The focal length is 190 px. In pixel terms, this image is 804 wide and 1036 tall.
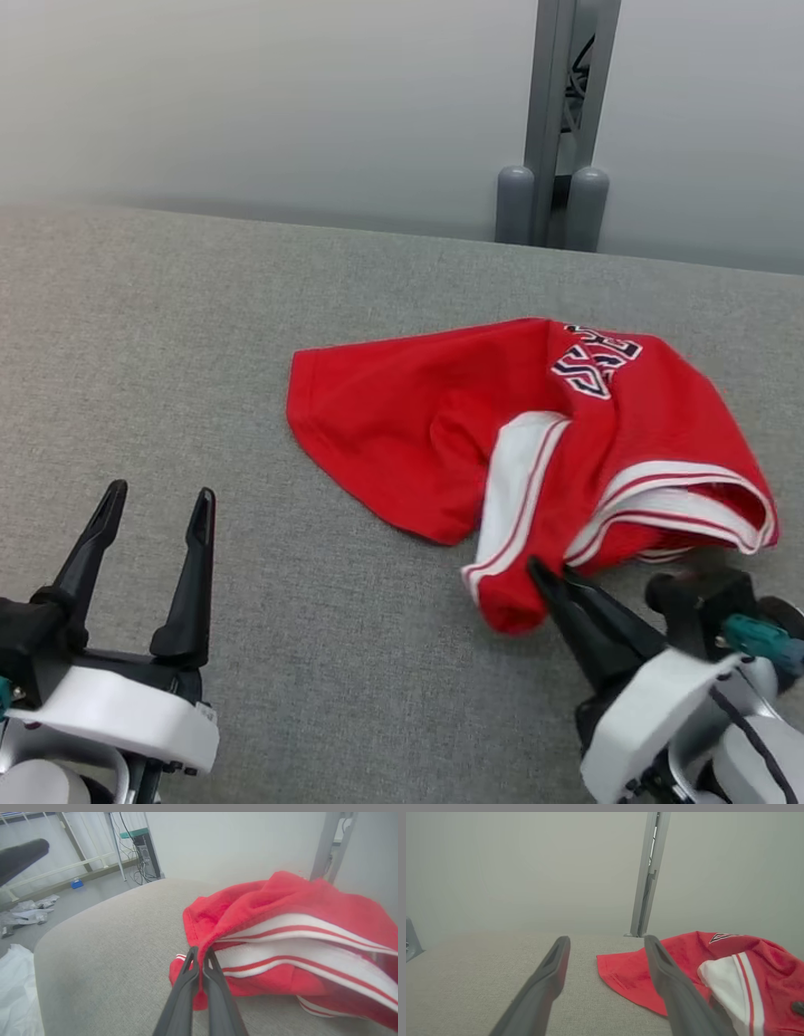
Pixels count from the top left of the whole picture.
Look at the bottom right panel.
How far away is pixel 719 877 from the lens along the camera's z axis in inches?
26.23

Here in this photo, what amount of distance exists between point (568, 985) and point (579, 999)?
32 millimetres

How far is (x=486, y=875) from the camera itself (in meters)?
0.666

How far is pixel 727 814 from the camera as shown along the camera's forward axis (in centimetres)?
59.2

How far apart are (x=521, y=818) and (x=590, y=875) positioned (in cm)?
27.7

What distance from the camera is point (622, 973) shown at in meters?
0.285

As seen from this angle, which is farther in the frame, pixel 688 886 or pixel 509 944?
pixel 688 886

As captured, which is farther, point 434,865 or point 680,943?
point 434,865

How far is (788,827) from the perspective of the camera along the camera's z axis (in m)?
0.591

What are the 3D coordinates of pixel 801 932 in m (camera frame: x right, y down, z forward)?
(0.823, 0.033, 0.725)

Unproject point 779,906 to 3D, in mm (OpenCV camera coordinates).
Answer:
(682, -71, 691)

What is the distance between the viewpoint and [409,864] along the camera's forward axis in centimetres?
64.4

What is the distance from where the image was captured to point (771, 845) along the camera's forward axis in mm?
615

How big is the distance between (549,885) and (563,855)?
11.9cm

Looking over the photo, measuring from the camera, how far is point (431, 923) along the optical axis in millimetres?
740

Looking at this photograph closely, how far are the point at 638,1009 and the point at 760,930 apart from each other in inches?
30.37
